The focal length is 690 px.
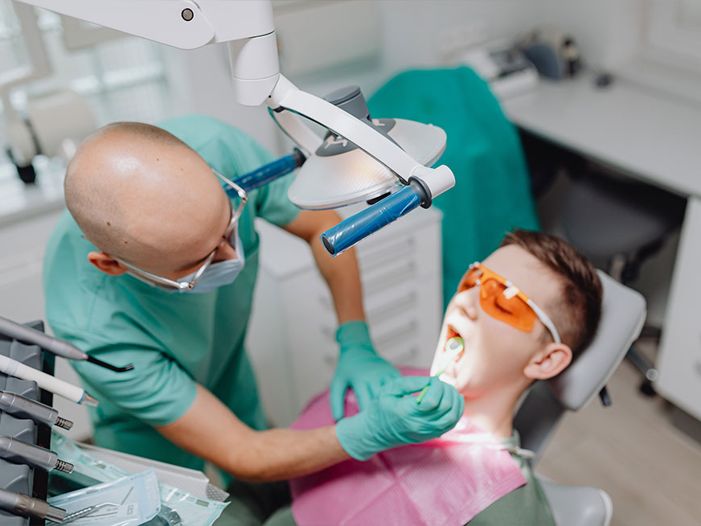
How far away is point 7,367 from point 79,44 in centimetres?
149

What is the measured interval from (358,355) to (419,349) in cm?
106

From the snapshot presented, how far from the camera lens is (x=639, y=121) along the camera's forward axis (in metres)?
2.41

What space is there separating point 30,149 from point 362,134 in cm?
173

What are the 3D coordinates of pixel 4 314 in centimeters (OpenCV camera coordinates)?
(-105, 16, 212)

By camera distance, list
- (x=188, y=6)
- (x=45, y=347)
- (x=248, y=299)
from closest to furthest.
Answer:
(x=188, y=6) → (x=45, y=347) → (x=248, y=299)

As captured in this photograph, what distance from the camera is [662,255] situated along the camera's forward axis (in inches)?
110

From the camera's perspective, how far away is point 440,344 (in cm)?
134

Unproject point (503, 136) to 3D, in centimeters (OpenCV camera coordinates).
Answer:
(53, -44, 238)

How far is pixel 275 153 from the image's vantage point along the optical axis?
257 cm

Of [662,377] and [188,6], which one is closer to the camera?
[188,6]

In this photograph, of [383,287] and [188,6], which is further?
[383,287]

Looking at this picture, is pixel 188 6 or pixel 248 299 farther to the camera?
pixel 248 299

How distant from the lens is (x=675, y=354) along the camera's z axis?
2.20 metres

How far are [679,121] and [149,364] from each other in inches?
78.8

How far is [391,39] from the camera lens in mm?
2763

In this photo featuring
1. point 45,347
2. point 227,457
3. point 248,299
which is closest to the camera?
point 45,347

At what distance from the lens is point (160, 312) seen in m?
1.36

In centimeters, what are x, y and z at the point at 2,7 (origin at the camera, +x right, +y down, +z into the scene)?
(-109, -80, 218)

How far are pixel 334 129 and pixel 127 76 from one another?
188cm

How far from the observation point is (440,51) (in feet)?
9.00

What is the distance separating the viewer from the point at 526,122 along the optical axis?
2.49m

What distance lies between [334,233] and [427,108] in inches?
67.3
